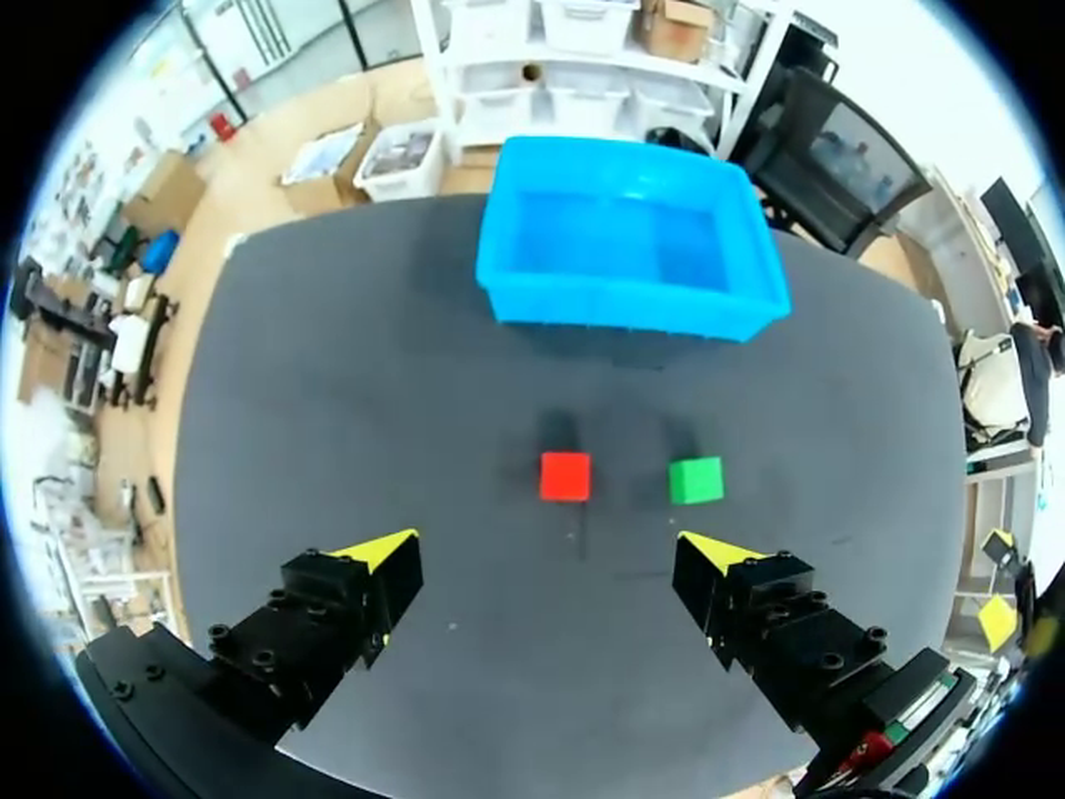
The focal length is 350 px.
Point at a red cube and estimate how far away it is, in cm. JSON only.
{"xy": [563, 476], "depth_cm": 22.5}
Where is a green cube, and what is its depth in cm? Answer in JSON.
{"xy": [698, 480], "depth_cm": 22.6}
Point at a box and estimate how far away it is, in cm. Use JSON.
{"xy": [631, 308], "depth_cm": 24.1}
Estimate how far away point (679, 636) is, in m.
0.23
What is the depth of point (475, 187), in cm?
120.7
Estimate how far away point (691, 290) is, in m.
0.21
